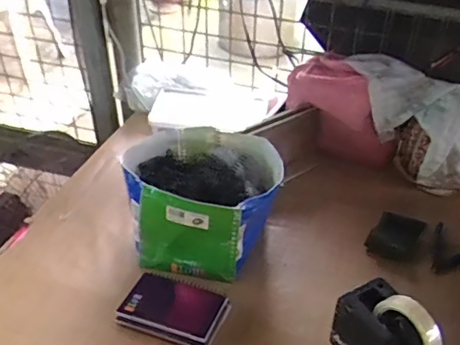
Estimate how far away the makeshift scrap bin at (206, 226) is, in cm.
82.1
